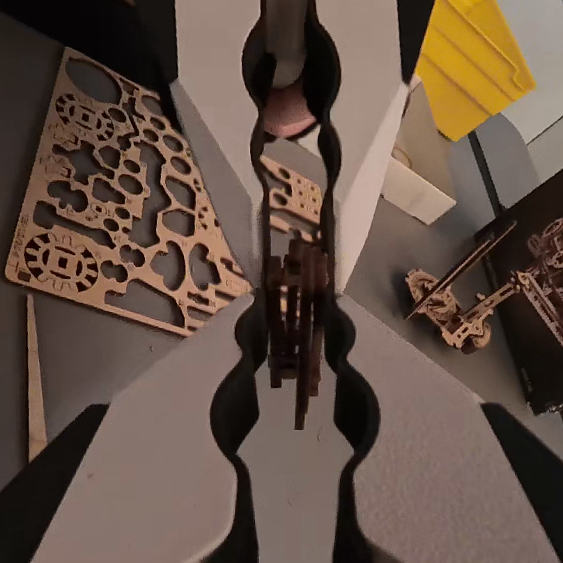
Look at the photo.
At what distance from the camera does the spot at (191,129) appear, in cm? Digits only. 16.5
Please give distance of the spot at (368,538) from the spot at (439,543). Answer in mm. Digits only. 9
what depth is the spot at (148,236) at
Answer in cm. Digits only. 29.3
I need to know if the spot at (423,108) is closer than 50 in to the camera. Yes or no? Yes.
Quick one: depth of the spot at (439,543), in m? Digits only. 0.067
